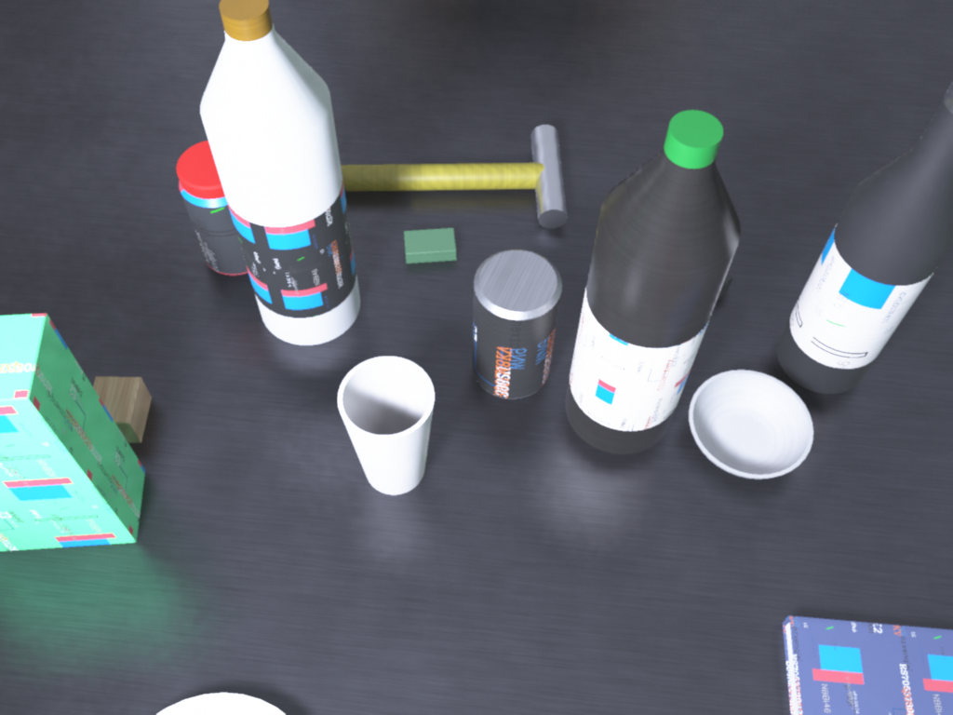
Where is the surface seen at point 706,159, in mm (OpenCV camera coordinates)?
(129, -110, 531)

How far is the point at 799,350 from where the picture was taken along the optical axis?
0.780 meters

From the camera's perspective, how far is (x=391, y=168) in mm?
899

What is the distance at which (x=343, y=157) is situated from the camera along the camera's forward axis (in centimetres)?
94.1

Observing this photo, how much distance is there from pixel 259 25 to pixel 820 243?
0.558 metres

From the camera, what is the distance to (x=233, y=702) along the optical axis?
63.9cm

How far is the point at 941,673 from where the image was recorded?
2.160 feet

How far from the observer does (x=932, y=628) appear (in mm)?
676

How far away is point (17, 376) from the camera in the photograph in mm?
547

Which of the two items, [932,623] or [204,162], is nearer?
[932,623]

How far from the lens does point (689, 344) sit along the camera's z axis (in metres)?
0.646

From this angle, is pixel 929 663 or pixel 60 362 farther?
pixel 929 663

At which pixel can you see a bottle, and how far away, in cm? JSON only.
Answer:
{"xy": [651, 289], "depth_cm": 58.4}

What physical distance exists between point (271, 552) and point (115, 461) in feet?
0.432

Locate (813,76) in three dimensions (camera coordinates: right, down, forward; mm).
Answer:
(361, -300, 1015)

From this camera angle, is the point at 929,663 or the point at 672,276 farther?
the point at 929,663

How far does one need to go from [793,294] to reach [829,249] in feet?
0.512

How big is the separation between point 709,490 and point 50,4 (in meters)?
0.884
